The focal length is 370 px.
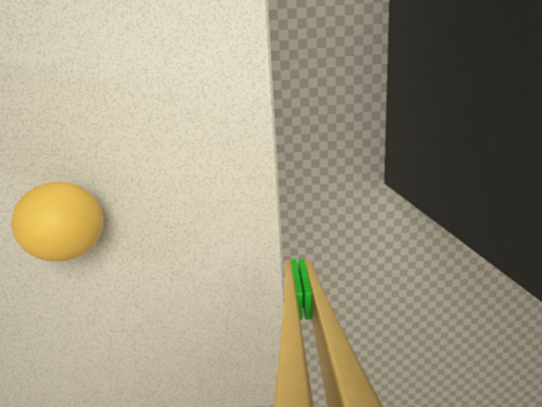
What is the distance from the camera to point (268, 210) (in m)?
0.296

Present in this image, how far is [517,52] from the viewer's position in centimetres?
51.6

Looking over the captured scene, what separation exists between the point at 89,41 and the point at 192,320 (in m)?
0.231

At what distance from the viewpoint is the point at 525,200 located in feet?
1.709

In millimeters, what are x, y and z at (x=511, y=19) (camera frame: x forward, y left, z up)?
(526, -341, 260)

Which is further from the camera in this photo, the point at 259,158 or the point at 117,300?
the point at 117,300

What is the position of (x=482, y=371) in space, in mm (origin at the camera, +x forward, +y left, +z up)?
(1366, -779, -620)

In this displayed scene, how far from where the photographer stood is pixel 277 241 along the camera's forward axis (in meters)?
0.303

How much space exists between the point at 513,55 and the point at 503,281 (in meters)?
0.979

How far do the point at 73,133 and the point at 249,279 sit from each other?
0.580 feet

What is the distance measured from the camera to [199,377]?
0.341 m

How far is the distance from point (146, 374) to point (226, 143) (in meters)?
0.224

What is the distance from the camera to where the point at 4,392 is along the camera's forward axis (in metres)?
0.340

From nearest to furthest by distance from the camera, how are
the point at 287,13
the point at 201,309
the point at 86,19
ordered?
the point at 86,19, the point at 201,309, the point at 287,13

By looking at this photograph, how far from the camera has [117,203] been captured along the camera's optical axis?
0.291 metres

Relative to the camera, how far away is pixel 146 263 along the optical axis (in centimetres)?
30.6

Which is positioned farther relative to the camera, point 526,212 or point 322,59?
point 322,59
